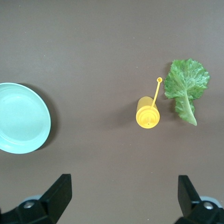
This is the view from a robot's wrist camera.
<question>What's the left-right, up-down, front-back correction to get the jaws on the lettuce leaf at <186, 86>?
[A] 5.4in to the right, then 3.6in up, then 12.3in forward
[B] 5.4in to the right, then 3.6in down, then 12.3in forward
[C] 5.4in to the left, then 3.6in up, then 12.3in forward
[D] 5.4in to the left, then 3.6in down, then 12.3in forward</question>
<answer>[A]</answer>
